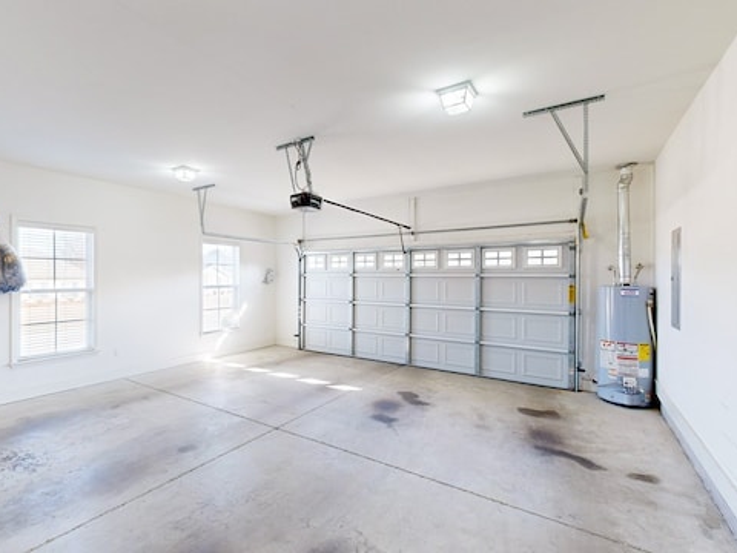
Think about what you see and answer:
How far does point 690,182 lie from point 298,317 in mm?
6206

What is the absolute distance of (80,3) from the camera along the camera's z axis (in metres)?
1.73

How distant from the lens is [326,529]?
2.25m

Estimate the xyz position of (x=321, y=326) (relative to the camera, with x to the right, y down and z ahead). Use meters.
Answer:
(-0.98, 1.00, 7.51)

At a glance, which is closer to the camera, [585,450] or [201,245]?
[585,450]

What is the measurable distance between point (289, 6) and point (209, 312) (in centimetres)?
582

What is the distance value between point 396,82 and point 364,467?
289cm

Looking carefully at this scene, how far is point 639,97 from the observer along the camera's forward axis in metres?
3.16

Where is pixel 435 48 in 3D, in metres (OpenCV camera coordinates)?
(0.38, -1.35, 2.31)

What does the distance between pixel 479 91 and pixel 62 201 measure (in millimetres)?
5075

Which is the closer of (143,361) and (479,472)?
(479,472)

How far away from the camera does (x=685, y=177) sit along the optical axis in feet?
11.7

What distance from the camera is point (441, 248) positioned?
20.8 feet

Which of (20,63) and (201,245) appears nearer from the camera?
(20,63)

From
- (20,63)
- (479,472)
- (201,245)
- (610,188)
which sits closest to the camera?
(20,63)

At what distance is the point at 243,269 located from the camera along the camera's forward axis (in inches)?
288

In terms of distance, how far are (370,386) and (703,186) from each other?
392 cm

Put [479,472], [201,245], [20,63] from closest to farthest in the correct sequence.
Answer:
[20,63]
[479,472]
[201,245]

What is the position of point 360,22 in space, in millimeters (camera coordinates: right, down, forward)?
(-59, -1355, 2029)

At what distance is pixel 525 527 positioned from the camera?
94.5 inches

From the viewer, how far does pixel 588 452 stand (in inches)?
138

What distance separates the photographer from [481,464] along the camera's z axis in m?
3.16

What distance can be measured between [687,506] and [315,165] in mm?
4357
